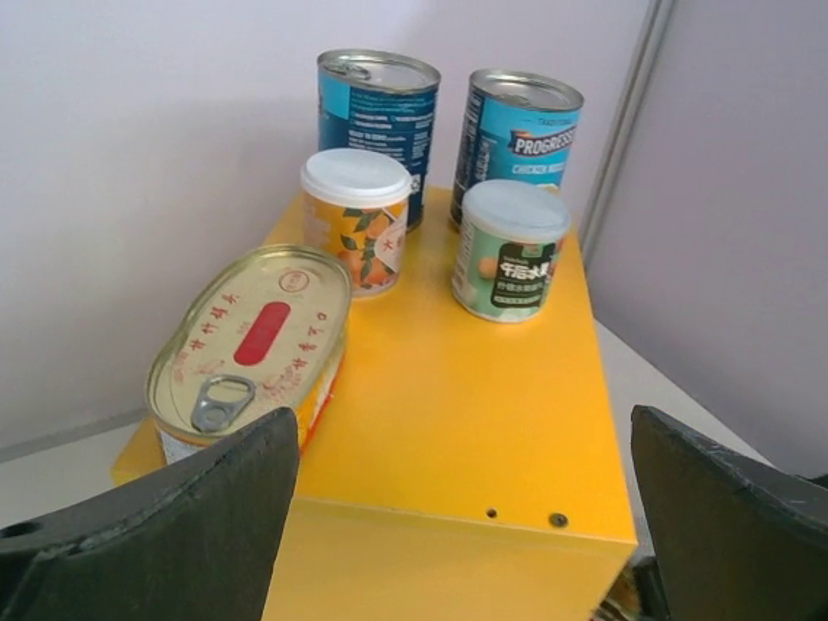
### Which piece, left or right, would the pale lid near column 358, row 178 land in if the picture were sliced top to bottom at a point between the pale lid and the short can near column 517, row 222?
Left

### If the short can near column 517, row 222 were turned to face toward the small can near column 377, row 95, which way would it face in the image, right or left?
Left

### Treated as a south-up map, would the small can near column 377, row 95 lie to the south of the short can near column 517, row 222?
Yes

